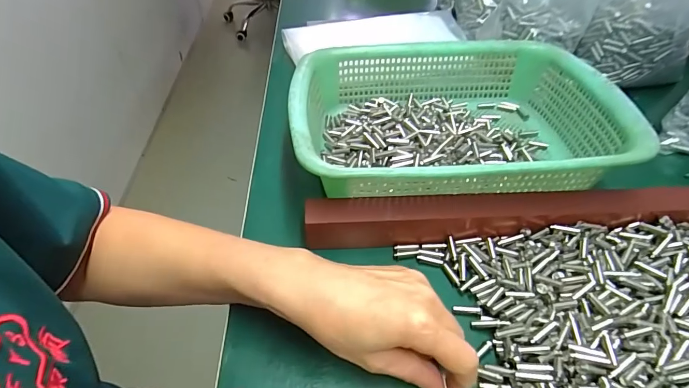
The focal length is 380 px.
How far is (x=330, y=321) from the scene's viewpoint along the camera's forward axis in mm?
225

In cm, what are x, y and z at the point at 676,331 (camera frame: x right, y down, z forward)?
(22.7, 9.4, 25.8)

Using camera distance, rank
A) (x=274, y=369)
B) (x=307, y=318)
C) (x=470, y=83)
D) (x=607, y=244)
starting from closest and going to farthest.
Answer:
(x=307, y=318) → (x=274, y=369) → (x=607, y=244) → (x=470, y=83)

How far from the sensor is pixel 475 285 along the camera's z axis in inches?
11.68

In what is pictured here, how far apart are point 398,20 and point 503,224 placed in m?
0.420

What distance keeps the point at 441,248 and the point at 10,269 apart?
0.918ft

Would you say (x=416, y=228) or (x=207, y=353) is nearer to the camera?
(x=416, y=228)

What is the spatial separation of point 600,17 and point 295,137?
43.1cm

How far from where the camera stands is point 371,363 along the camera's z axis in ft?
0.752

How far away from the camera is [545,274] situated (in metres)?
0.295

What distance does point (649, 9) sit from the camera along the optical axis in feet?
1.536

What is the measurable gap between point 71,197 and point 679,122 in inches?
23.23

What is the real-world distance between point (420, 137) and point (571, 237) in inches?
6.14

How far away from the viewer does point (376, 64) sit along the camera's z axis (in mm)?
441

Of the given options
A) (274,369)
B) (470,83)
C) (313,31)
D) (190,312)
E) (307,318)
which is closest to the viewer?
(307,318)

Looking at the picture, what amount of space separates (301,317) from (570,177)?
245mm

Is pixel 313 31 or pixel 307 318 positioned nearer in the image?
pixel 307 318

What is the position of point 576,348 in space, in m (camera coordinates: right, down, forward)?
(0.152, 0.101, 0.247)

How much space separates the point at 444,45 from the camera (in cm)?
43.5

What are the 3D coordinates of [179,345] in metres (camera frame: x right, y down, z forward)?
(-0.216, 0.198, 0.496)

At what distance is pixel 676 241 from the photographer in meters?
0.308

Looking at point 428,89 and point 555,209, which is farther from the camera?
point 428,89

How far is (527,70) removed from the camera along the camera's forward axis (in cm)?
44.6
